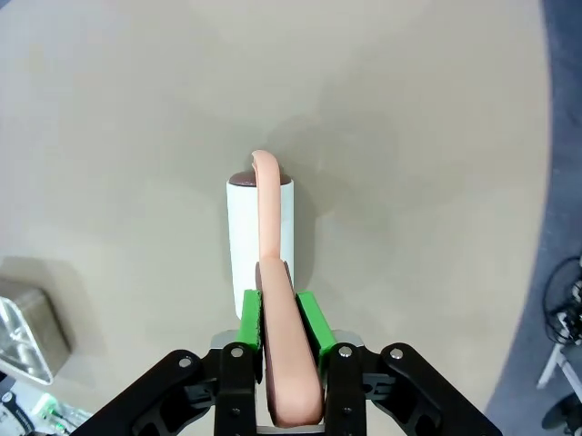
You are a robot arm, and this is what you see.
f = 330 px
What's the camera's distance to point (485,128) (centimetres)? 20.3
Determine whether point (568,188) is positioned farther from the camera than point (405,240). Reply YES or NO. YES
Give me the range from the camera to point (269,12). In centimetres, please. 20.1
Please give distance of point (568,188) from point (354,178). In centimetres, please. 125.4
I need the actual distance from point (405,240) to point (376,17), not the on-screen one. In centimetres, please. 16.4
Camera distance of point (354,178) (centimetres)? 23.1
